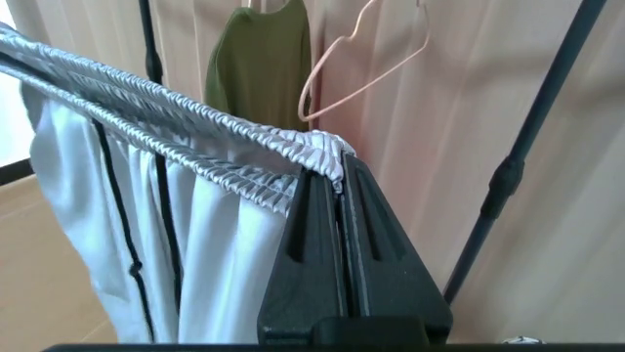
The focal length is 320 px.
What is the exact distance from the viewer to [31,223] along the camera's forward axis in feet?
4.330

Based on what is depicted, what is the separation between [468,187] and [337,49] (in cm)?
41.5

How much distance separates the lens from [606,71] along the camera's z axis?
520 millimetres

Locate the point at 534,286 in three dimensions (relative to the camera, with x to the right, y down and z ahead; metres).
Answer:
(0.545, 0.270, 0.766)

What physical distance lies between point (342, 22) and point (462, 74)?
0.837 ft

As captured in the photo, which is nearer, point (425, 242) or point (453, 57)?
point (453, 57)

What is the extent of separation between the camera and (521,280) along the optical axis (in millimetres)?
773

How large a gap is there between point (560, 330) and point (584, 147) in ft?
1.648

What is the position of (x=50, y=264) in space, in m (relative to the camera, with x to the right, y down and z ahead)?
(-0.980, 0.333, 1.167)

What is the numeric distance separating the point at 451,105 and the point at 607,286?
21.52 inches

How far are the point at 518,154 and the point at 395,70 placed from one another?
0.315m

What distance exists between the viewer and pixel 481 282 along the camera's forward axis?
0.828 metres

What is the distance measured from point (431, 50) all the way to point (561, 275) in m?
0.600

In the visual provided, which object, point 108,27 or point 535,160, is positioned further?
point 108,27

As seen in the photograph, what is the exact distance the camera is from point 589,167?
59.6 cm

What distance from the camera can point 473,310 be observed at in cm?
88.6

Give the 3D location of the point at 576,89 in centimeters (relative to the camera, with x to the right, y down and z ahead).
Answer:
(46.1, -15.0, 54.5)

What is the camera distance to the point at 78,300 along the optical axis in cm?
106.1

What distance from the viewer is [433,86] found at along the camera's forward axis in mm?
625

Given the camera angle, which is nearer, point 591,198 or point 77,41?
point 591,198

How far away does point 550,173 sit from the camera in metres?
0.627
